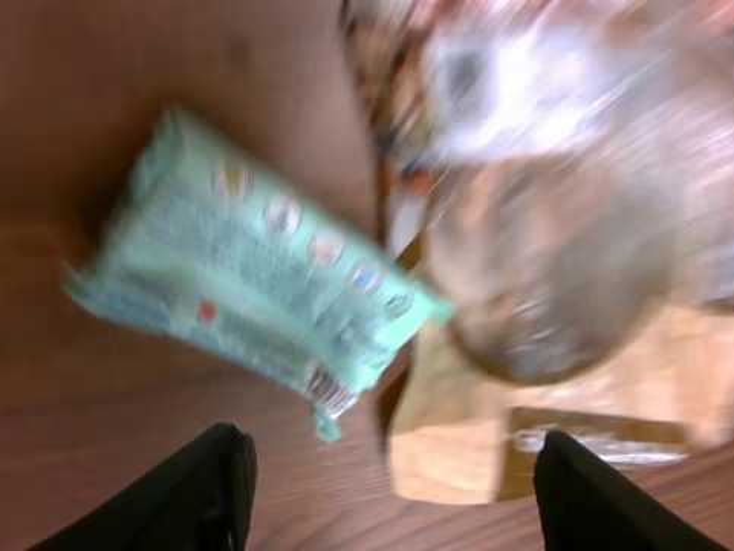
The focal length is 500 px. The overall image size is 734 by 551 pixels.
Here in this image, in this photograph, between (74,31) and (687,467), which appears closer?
(74,31)

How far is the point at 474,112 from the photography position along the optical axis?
15.6cm

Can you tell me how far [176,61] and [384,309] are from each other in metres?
0.11

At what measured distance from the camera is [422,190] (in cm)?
17.6

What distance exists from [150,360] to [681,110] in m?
0.21

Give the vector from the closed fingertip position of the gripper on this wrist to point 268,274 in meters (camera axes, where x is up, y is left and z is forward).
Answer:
(0.034, 0.037, 0.077)

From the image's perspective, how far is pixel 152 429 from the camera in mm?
214

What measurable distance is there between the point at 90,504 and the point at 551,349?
0.682ft

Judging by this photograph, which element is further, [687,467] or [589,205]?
[687,467]

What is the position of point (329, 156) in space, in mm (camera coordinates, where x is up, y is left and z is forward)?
(44, 14, 187)

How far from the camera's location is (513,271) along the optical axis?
186mm

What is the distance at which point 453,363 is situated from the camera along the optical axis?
0.20 meters

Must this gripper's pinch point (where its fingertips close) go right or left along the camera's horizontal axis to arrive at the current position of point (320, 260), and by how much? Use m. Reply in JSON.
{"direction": "left", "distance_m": 0.020}

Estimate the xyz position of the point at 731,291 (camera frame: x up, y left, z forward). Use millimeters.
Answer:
(-5, -120, 156)

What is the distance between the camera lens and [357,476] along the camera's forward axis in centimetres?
23.9

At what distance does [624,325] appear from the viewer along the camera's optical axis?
0.576 feet

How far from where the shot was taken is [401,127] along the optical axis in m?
0.17

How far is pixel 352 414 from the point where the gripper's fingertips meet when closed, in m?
0.14

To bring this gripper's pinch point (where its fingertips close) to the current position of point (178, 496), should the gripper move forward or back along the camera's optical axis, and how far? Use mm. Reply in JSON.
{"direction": "back", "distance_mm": 26}

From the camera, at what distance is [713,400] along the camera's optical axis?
0.550 feet

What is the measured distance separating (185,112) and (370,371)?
4.63 inches

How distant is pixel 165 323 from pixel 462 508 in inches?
7.17

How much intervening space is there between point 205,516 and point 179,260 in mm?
98

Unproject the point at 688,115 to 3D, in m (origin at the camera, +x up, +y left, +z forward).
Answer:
(0.049, -0.099, 0.147)

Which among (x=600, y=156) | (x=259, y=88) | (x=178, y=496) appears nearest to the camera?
(x=178, y=496)

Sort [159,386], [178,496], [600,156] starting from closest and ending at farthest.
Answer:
[178,496]
[600,156]
[159,386]

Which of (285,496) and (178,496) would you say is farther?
(285,496)
